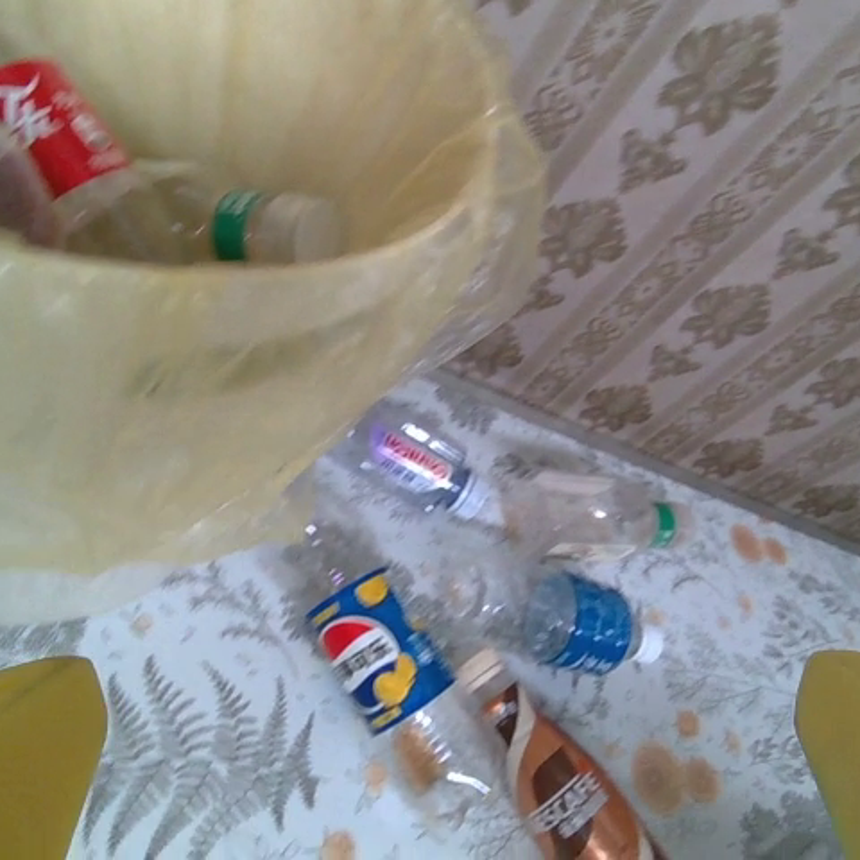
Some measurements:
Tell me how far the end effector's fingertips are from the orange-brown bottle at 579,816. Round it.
Around 35 cm, I'd say.

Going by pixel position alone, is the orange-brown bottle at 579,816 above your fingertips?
No.

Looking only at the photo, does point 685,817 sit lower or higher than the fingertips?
Point 685,817 is lower in the photo.

